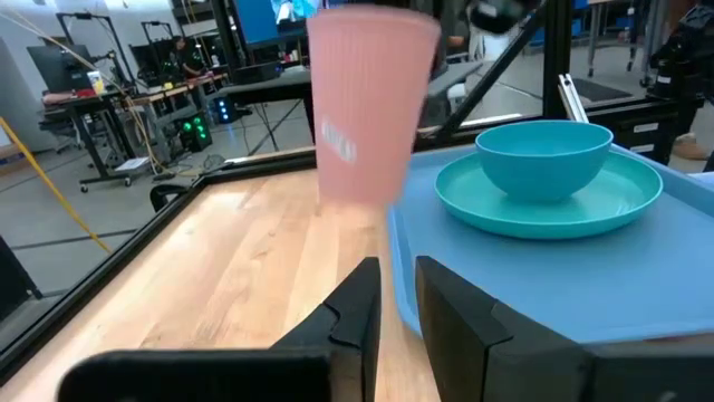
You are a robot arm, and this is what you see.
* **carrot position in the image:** Not in this picture
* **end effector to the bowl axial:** 26.0 cm
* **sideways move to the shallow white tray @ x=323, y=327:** Not in the image
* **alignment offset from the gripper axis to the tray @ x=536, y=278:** Right 15.3 cm, down 12.3 cm
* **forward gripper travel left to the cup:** 12.3 cm
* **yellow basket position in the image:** Yellow basket not found
